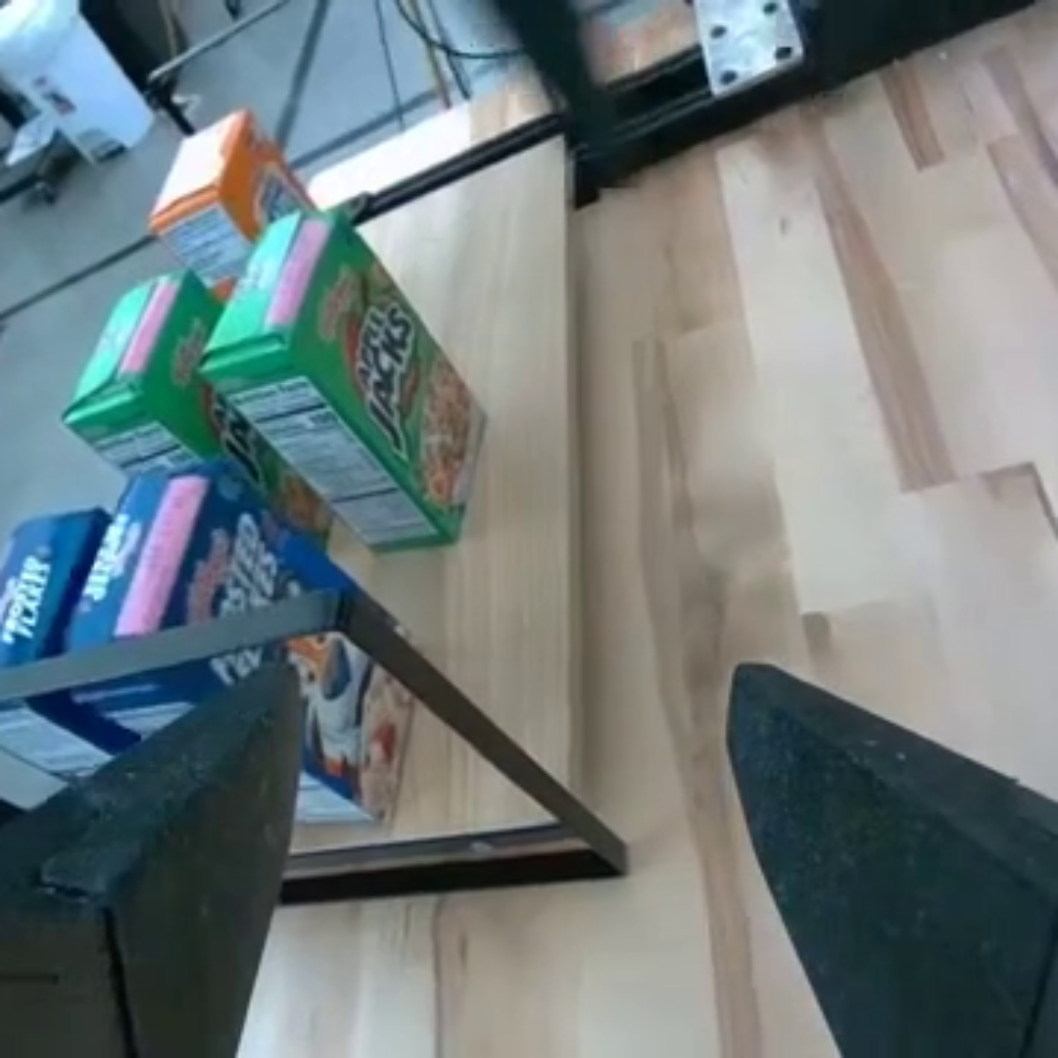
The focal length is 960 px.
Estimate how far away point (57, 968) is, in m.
0.052
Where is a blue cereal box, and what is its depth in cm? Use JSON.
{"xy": [204, 559], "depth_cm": 27.6}
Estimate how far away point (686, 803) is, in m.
0.330
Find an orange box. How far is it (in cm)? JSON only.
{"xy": [230, 189], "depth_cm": 43.4}
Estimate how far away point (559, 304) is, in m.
0.452
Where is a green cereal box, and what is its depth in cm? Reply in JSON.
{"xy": [327, 365], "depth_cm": 33.4}
